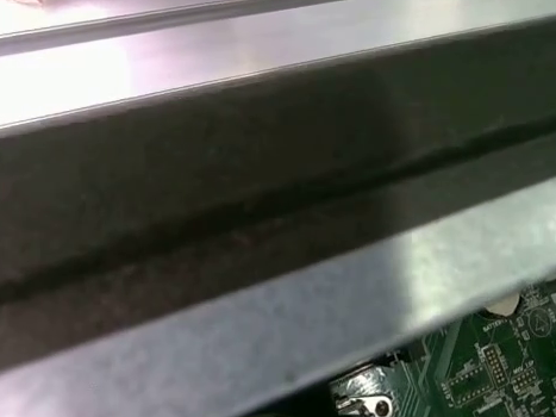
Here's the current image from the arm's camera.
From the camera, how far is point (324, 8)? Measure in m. 0.240 m.
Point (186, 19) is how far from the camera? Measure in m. The depth is 0.220 m.
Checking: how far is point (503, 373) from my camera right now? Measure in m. It's about 0.197 m away.
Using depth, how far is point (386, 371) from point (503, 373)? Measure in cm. Around 5.4 cm.
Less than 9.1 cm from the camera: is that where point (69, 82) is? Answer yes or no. no
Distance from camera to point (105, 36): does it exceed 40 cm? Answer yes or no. no
